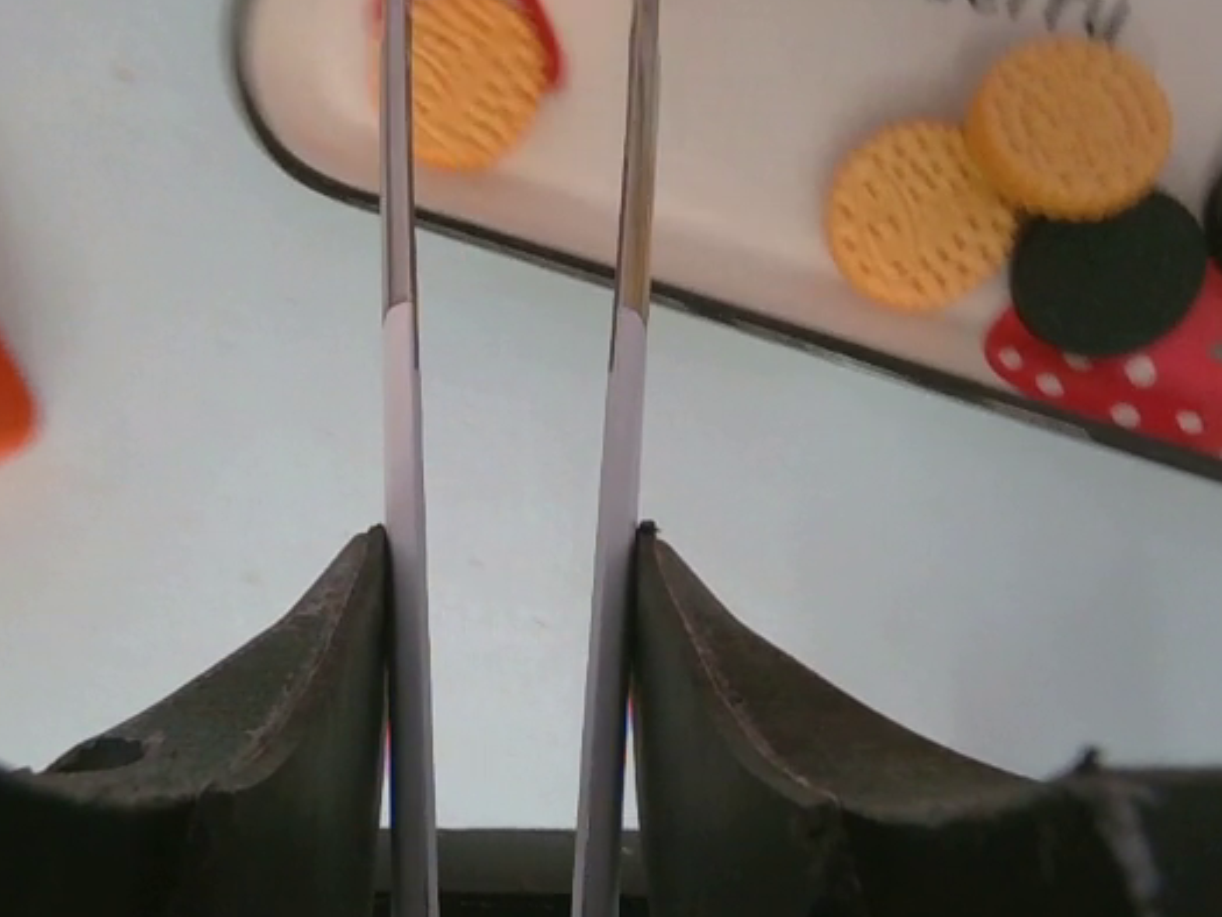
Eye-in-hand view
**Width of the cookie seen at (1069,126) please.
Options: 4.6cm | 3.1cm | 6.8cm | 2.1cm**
4.6cm

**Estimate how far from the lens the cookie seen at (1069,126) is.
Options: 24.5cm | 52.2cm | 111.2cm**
24.5cm

